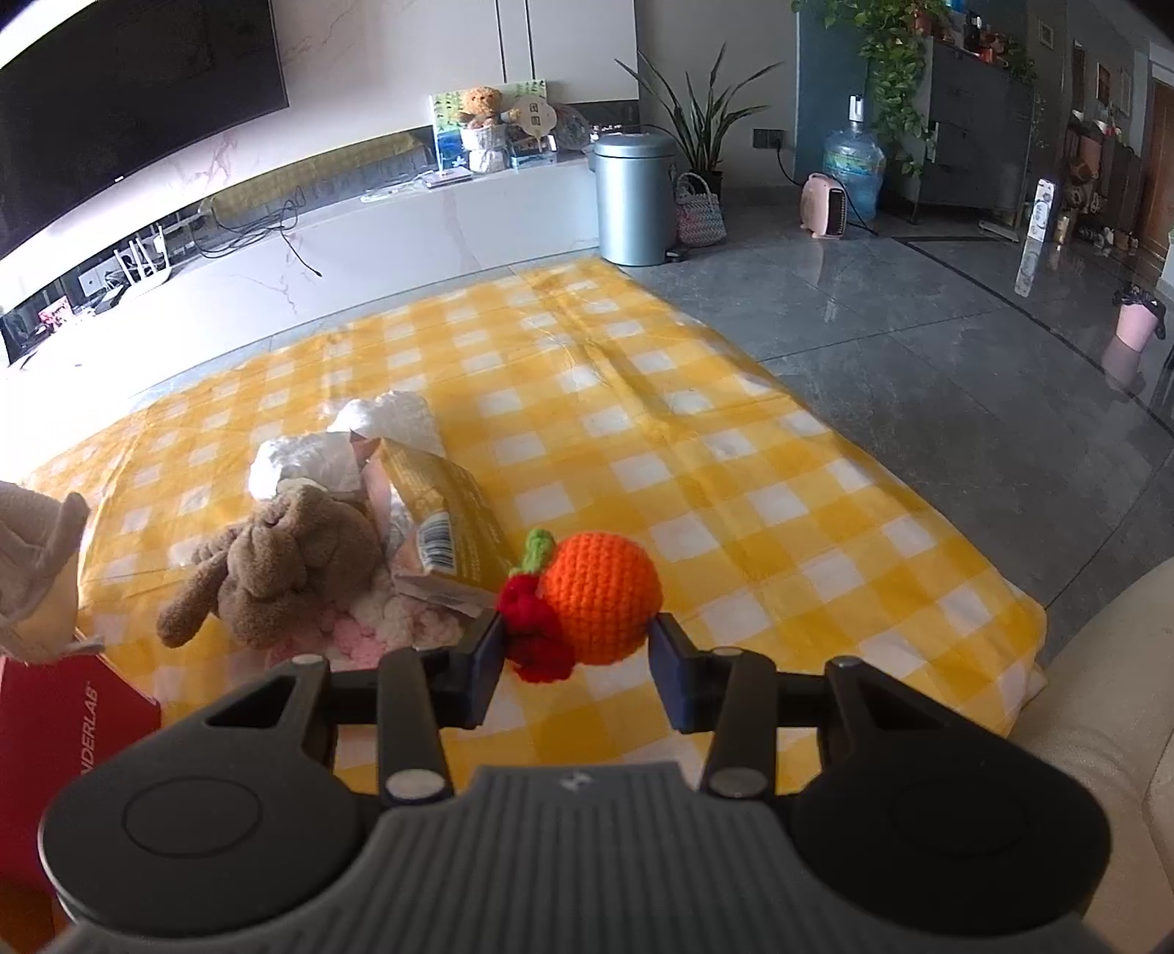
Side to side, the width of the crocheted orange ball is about 2.8 cm.
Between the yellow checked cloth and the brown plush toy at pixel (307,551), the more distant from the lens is the yellow checked cloth.
